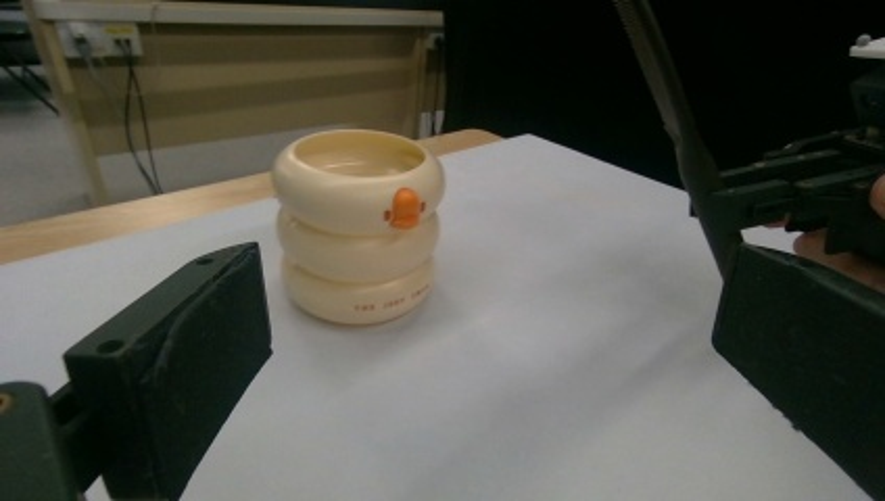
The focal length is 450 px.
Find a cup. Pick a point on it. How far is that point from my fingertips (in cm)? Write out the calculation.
Where the fingertips would meet: at (480, 280), depth: about 11.4 cm
Cup: at (383, 245), depth: about 25.7 cm
Ahead = object depth - fingertip depth = 25.7 - 11.4 = 14.3 cm
Right of the fingertips: about -4.3 cm
Down from the fingertips: about -1.0 cm
Total distance = sqrt(ahead^2 + right^2 + down^2) = sqrt(14.3^2 + (-4.3)^2 + (-1.0)^2) = 15.0 cm
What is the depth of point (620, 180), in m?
0.55
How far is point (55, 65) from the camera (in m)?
1.16
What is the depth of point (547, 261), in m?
0.38
